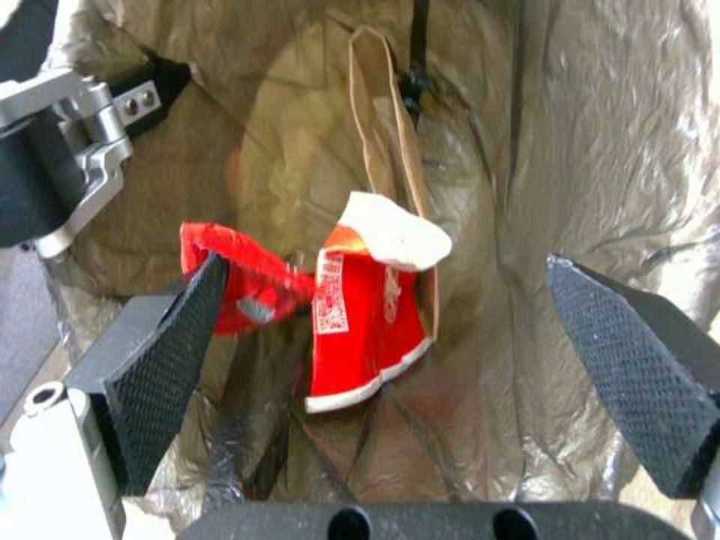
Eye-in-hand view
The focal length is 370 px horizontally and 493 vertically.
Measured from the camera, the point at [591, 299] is 98 mm away.
